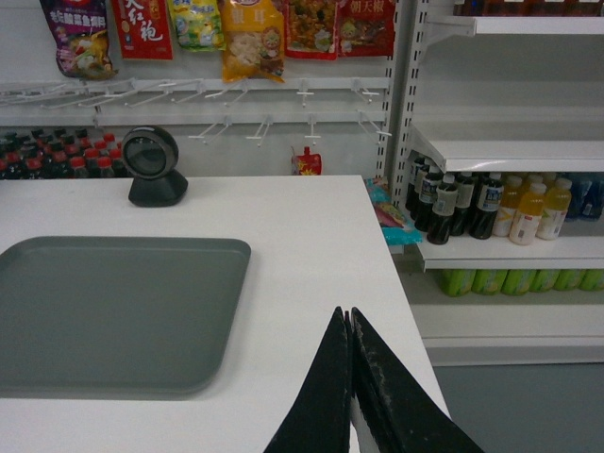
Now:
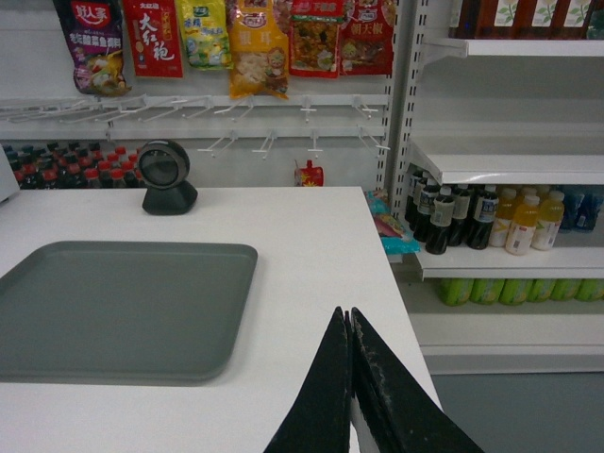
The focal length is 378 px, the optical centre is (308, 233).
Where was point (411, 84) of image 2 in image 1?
[413, 66]
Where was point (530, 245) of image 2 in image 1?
[535, 235]
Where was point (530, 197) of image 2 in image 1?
[536, 185]
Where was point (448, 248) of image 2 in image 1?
[451, 238]
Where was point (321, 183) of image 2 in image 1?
[319, 171]
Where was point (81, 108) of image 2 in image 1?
[65, 92]
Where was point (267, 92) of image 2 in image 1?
[262, 75]
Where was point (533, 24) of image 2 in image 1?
[546, 0]
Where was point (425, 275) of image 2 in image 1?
[426, 266]
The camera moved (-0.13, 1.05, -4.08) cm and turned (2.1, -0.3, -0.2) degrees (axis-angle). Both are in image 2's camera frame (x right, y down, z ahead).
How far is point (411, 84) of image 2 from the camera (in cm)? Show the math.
Match in image 1: (413, 66)
Lens distortion: small
Without the rotation = (413, 66) rotated by (-2.1, 0.3, 0.2) degrees = (414, 82)
Parallax in x = 414 - 411 = 3 px, too small to triangulate
Depth by eye ≈ 116.7 cm
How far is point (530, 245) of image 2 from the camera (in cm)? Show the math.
Match in image 1: (535, 235)
Lens distortion: small
Without the rotation = (535, 235) rotated by (-2.1, 0.3, 0.2) degrees = (538, 250)
Parallax in x = 538 - 530 = 8 px, too small to triangulate
Depth by eye ≈ 117.2 cm
